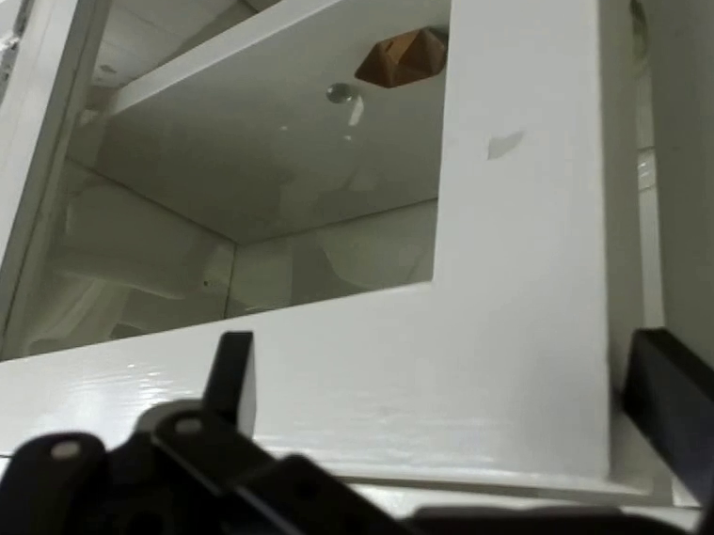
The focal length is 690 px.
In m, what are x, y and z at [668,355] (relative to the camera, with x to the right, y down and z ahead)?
(0.064, 0.018, 0.147)

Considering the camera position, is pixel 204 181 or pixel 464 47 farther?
pixel 204 181

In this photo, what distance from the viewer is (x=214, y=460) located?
4.11 inches

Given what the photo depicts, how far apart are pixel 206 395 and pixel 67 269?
522 mm

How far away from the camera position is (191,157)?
2.028 feet

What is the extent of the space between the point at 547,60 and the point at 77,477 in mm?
179

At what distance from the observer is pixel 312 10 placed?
436mm

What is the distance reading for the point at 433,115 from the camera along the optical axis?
1.700ft

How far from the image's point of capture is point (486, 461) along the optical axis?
0.598 ft

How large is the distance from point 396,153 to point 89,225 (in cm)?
29.9

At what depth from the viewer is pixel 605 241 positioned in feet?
0.598

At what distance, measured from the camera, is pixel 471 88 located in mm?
230

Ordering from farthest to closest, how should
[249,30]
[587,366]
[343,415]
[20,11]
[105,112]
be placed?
[20,11]
[105,112]
[249,30]
[343,415]
[587,366]

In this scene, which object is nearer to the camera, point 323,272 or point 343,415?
point 343,415

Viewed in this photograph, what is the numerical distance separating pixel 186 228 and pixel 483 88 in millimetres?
553

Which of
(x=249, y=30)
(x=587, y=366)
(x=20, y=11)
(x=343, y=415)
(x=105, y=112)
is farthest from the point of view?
(x=20, y=11)

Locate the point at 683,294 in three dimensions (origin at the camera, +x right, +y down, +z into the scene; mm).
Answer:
(90, 8, 198)

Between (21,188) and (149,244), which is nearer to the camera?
(21,188)

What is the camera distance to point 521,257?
196 mm

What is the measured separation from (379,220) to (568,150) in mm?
478

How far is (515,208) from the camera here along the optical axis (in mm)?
203

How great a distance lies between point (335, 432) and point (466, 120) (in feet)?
0.359

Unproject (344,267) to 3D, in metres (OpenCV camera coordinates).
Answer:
(-0.013, 0.000, 0.684)
